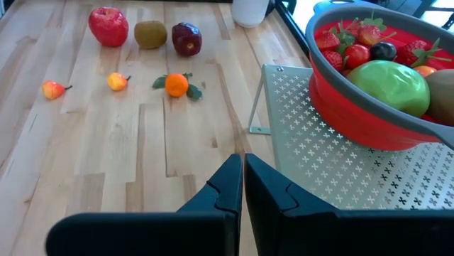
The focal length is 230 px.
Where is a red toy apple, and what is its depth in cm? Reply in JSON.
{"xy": [108, 22], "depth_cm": 47.5}
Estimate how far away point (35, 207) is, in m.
0.300
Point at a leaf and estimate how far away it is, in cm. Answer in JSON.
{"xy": [194, 92], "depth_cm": 45.2}
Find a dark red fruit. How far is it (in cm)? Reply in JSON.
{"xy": [186, 35], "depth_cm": 48.6}
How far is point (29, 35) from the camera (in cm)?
51.0
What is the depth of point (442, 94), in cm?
21.1
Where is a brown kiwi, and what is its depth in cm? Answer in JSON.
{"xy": [150, 32], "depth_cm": 48.7}
